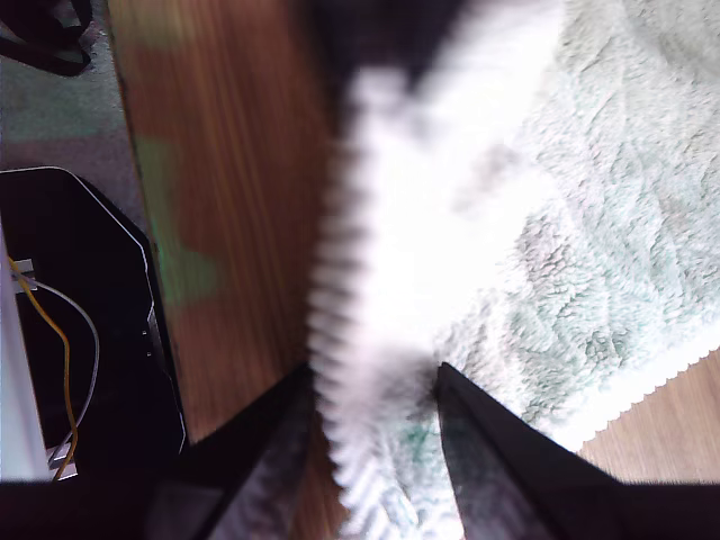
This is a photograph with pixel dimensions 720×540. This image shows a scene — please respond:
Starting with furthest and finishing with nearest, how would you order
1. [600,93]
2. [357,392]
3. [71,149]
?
[71,149], [600,93], [357,392]

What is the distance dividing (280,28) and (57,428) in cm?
63.4

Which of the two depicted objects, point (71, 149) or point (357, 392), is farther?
point (71, 149)

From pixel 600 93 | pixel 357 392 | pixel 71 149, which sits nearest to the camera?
pixel 357 392

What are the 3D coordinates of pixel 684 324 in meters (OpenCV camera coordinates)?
(0.110, 0.018, 0.178)

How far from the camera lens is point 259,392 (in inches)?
5.08

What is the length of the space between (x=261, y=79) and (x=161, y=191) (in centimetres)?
4.4

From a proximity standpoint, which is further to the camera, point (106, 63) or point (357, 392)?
point (106, 63)

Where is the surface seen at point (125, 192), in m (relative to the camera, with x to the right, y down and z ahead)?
(-0.385, -0.127, 0.813)

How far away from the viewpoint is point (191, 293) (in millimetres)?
128

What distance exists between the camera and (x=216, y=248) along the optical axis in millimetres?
132

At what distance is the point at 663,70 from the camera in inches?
7.71

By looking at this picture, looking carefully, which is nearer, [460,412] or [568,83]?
[460,412]

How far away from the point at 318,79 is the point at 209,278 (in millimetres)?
68

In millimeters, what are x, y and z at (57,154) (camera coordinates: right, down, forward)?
(-480, -183, 793)

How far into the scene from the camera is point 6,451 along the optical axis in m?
0.109

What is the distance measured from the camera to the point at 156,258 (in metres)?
0.127

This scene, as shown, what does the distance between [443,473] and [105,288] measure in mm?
641

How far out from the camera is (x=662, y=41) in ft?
0.654

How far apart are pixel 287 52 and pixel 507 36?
0.236ft

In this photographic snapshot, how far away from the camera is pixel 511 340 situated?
151 mm

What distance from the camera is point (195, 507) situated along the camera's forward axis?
0.209 feet

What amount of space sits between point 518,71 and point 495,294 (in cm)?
7.4
